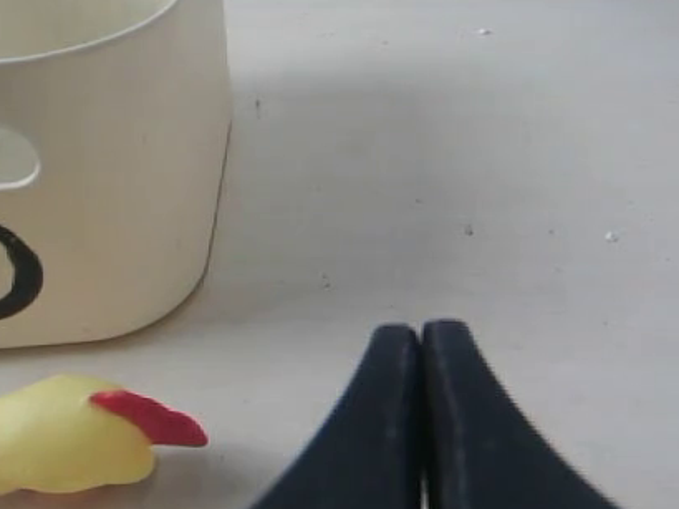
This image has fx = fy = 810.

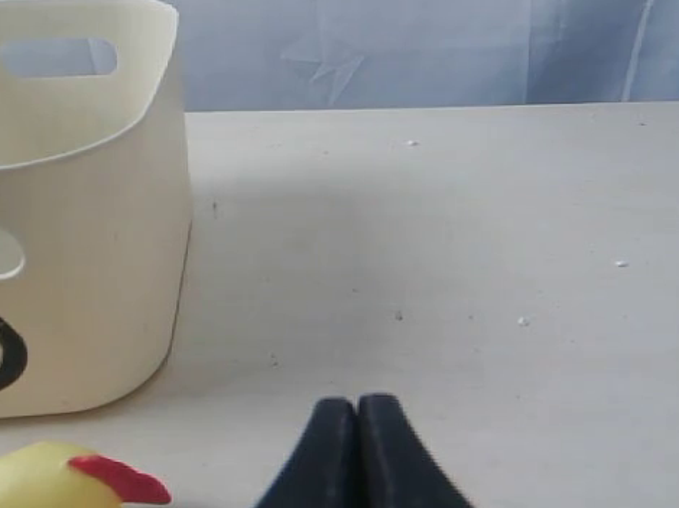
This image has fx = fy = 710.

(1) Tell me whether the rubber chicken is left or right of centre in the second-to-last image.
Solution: left
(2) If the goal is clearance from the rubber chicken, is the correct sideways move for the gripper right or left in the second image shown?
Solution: right
